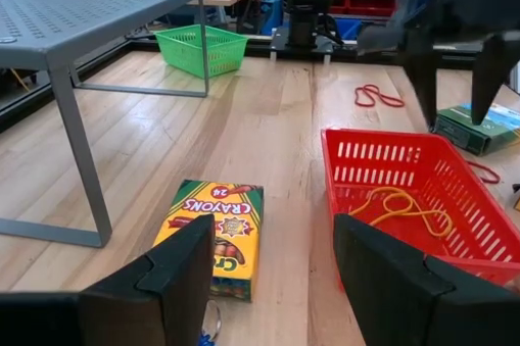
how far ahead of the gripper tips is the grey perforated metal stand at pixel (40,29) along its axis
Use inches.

~5.4 inches

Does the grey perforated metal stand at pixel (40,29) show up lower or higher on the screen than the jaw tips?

higher

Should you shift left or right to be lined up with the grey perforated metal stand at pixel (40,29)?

left

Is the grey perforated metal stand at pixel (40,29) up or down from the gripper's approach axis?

up

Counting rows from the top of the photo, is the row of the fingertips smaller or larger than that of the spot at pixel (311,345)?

smaller

